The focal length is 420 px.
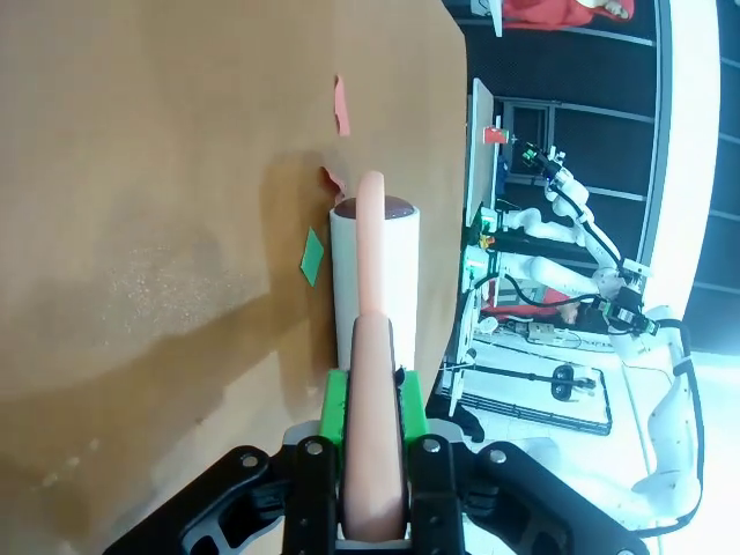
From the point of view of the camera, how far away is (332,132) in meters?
0.197

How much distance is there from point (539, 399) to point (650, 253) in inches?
78.03

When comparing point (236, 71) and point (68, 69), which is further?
point (236, 71)

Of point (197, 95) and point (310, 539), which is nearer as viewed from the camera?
point (310, 539)

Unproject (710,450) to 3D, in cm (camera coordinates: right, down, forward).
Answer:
(328.0, 159.0, 279.1)

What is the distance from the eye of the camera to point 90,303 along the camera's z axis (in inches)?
3.28

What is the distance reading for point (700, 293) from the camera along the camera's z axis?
3788mm

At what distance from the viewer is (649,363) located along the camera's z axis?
405.9 cm

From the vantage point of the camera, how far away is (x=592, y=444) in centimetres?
324.3

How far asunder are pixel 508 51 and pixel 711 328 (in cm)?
405.5

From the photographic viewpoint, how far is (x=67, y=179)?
0.073 m

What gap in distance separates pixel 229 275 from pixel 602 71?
15.383ft

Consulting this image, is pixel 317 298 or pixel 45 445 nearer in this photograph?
pixel 45 445

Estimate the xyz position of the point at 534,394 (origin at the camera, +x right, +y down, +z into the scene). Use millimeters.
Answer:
(1645, 1089, 3806)

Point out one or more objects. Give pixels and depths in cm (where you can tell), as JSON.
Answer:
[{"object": "green paper scrap", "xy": [313, 256], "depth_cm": 19.4}, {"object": "table", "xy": [152, 231], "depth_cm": 10.0}, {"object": "roll", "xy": [401, 274]}]

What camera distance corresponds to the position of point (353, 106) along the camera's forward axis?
21.7 centimetres

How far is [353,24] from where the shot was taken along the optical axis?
0.201 meters

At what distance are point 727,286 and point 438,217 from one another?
5158mm
